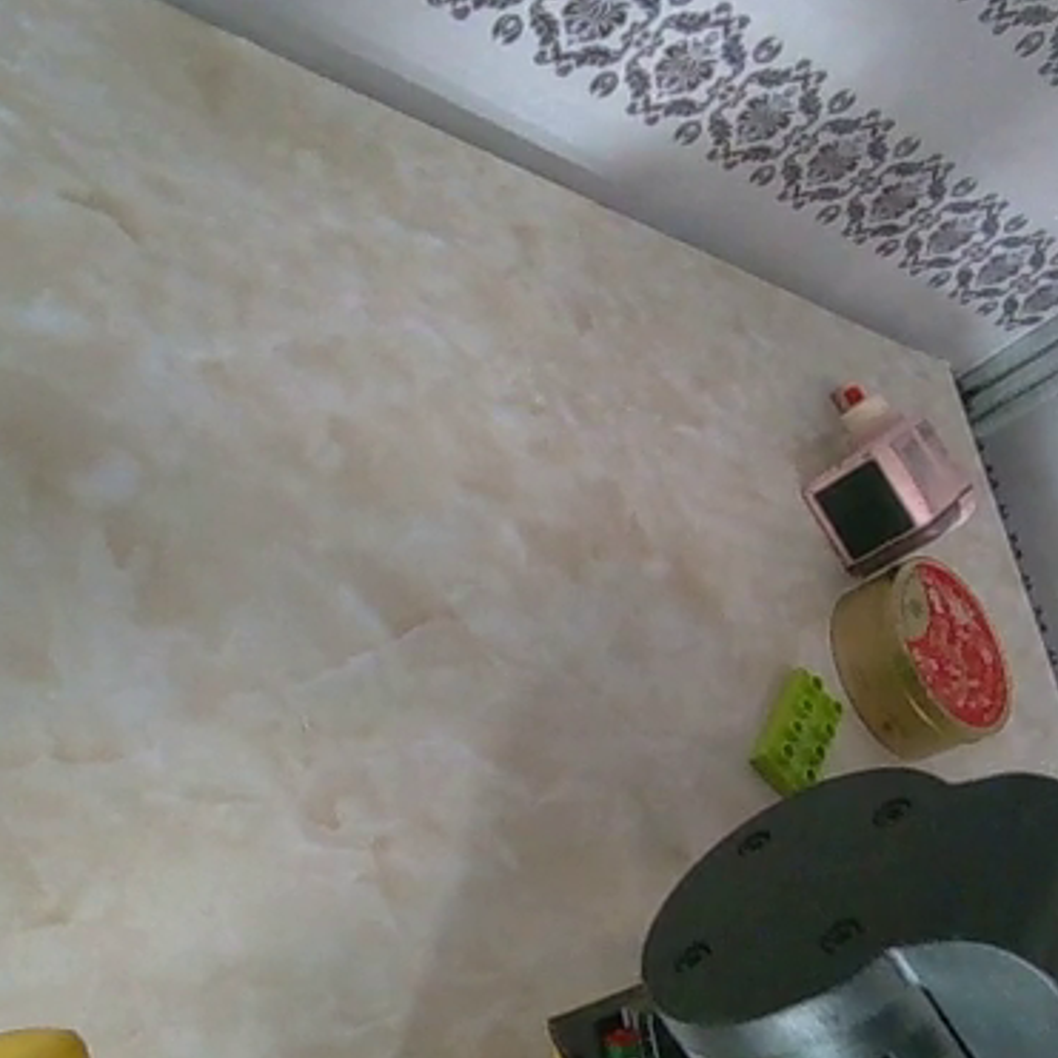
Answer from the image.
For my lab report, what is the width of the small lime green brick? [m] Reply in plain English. Measured across, the small lime green brick comes to 0.032 meters.
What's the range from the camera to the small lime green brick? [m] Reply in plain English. The distance from the camera to the small lime green brick comes out to 0.499 meters.
